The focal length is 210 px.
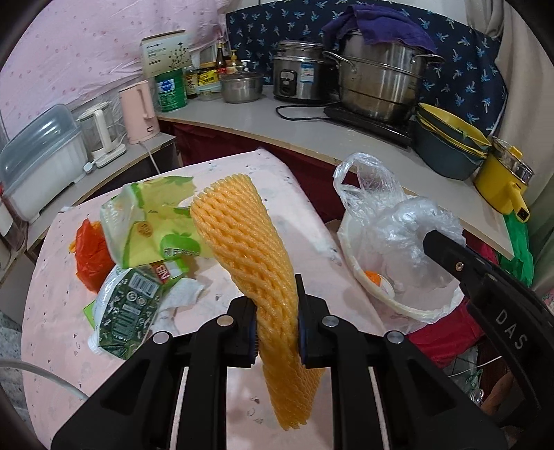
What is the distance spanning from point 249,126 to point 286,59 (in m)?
0.35

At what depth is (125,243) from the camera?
18.8 cm

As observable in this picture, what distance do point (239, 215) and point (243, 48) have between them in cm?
132.4

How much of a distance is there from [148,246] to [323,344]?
220mm

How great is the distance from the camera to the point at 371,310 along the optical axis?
23.3 cm

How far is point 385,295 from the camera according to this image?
23.0 centimetres

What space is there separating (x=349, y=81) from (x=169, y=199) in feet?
1.85

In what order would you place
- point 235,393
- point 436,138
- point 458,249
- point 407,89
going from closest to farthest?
point 458,249, point 235,393, point 436,138, point 407,89

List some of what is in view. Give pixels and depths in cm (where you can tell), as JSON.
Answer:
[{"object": "pink kettle", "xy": [137, 110], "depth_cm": 58.9}, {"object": "yellow pot", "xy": [501, 183]}, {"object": "plastic box", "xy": [37, 163]}, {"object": "white tissue", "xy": [183, 294], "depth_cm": 23.0}, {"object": "orange foam fruit net", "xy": [249, 243]}, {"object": "counter", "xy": [263, 113], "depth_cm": 63.6}]

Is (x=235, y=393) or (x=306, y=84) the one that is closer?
(x=235, y=393)

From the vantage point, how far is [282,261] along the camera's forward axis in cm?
10.0

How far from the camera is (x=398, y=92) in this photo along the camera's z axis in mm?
432

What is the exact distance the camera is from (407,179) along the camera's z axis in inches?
15.43

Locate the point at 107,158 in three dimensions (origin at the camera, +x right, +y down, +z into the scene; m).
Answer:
(-0.621, -0.244, 0.566)

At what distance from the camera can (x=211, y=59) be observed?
0.94 m

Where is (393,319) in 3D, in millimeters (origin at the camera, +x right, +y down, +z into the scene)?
(163, 133, 246)

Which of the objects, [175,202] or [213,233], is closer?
[213,233]

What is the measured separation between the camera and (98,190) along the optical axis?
504 mm
